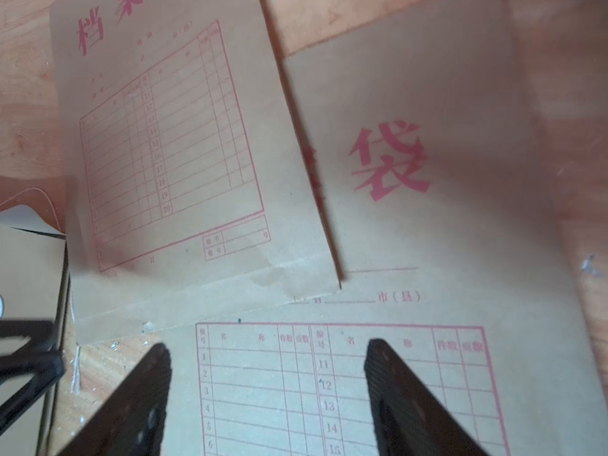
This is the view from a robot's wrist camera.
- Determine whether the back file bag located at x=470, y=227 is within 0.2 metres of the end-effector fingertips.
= yes
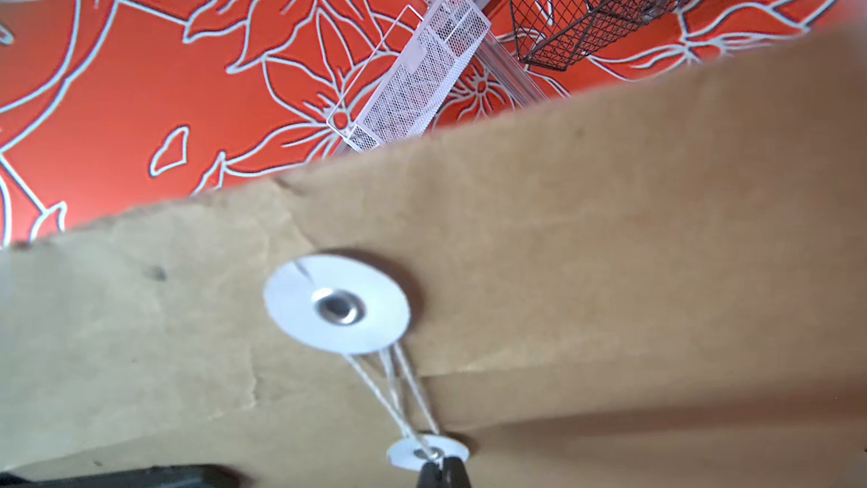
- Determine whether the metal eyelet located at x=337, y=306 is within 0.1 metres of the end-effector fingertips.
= yes
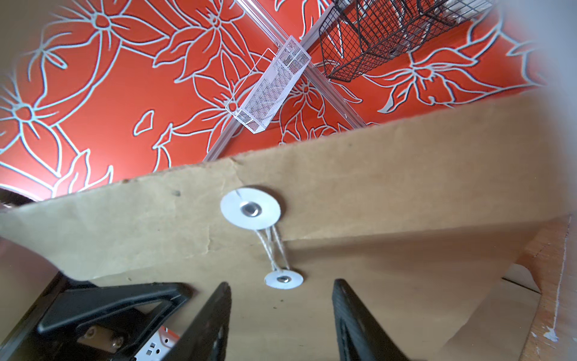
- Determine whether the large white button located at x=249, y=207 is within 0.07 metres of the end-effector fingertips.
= yes
